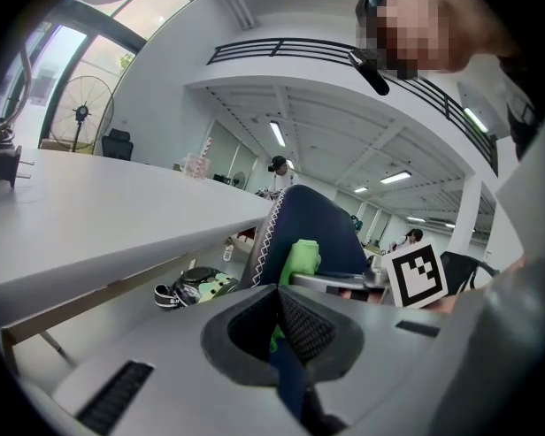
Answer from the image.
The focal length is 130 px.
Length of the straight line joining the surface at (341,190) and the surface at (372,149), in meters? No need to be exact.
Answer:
3.05 meters
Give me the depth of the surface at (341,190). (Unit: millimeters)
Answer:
5036 millimeters
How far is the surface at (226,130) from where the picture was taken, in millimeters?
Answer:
3505 millimeters
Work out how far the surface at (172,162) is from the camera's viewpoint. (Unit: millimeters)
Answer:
2454 millimeters
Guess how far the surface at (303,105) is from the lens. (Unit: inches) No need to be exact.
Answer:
81 inches
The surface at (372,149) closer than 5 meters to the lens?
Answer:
yes
